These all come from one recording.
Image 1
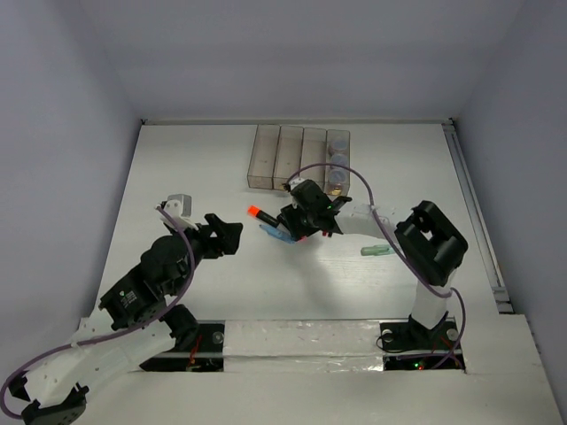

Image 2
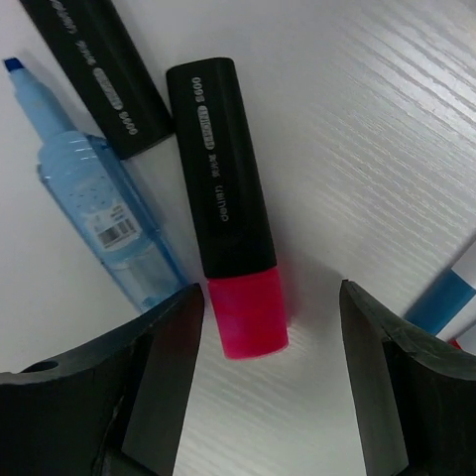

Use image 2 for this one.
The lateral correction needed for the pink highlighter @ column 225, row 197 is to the left.
